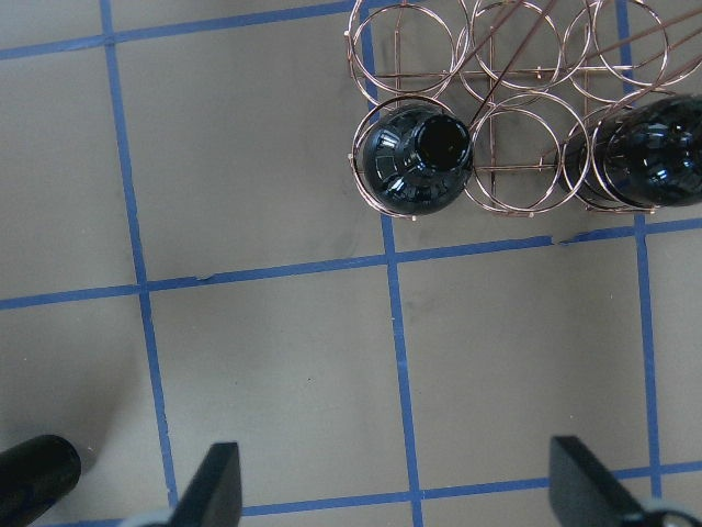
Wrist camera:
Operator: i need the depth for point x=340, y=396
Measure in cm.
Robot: The camera depth at point x=340, y=396 is 50.1 centimetres.
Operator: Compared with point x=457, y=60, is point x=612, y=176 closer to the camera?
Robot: Yes
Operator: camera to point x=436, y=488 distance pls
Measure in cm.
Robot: Seen from the camera, point x=436, y=488 lies at a depth of 50.6 centimetres.
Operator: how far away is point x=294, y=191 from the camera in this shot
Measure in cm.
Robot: Point x=294, y=191 appears at a camera distance of 48.6 centimetres.
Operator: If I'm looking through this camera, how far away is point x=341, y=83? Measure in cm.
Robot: Looking through the camera, point x=341, y=83 is about 47.6 centimetres away.
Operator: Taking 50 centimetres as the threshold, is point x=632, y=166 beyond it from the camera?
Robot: No
